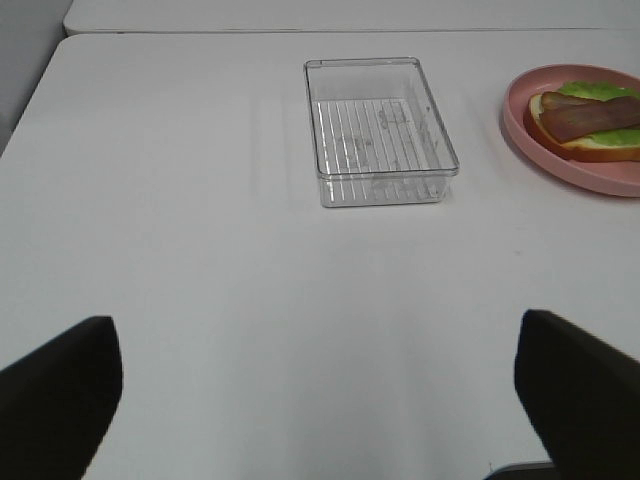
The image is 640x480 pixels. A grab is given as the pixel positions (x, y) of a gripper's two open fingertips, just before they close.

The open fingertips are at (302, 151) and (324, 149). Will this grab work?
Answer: Yes

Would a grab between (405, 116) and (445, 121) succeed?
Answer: Yes

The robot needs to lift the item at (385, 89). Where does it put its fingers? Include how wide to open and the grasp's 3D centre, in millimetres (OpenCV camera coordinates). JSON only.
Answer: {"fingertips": [[406, 130], [453, 130]], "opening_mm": 51, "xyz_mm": [120, -94, 532]}

